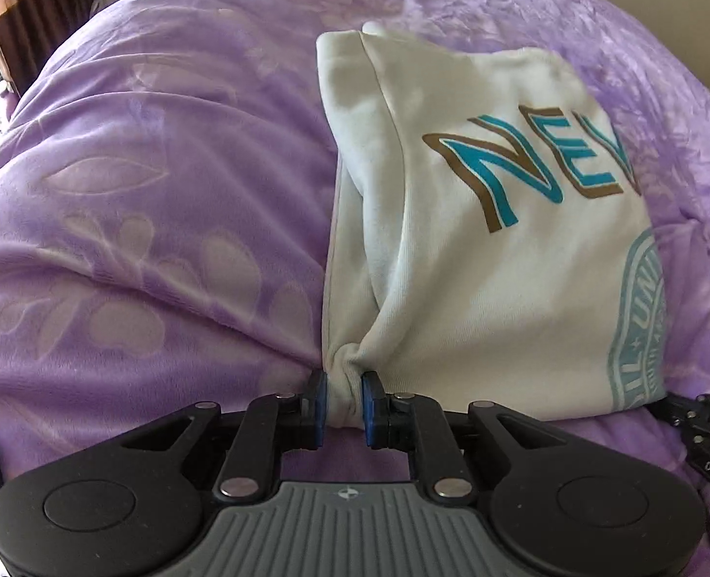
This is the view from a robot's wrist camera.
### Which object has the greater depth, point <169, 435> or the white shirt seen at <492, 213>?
The white shirt seen at <492, 213>

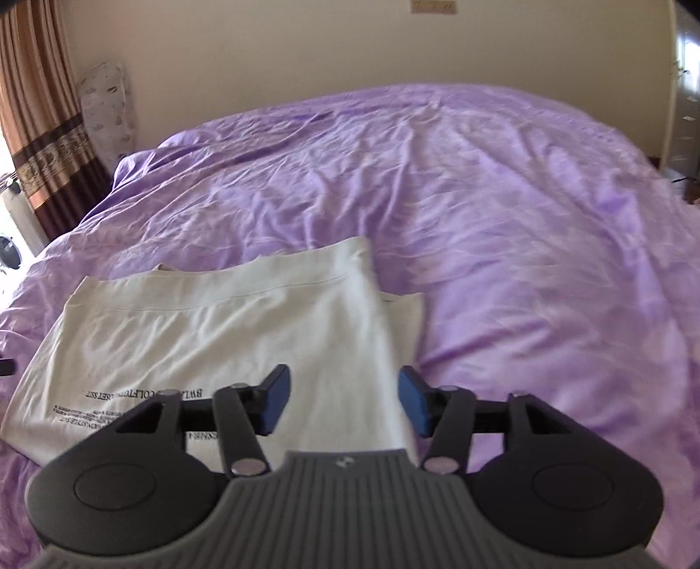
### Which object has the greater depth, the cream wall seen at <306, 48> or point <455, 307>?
The cream wall seen at <306, 48>

